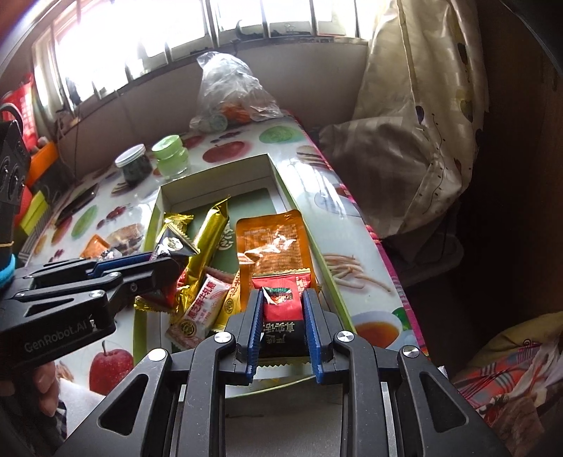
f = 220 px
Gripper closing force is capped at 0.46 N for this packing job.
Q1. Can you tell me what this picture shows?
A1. Black robotic grippers with blue-edged jaws are working over an open box of colorful wrapped snacks on a table with a food-print cover, near a bright window.

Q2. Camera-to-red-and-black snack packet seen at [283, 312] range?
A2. 11.1cm

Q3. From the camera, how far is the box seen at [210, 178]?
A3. 25.6cm

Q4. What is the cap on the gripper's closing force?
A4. 0.46 N

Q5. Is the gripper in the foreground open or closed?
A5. The blue-edged jaws look partly open, with a gap between them.

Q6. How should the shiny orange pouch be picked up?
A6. Grip it gently by an edge so the soft pouch isn't squeezed too hard or torn.

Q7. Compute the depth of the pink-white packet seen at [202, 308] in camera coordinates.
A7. 14.7cm

